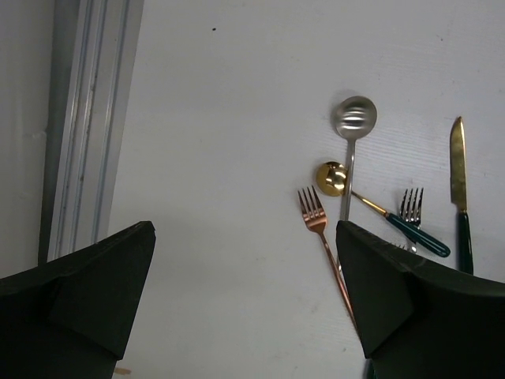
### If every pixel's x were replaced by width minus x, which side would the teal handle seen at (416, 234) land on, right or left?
Left

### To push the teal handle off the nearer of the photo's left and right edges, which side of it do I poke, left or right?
Left

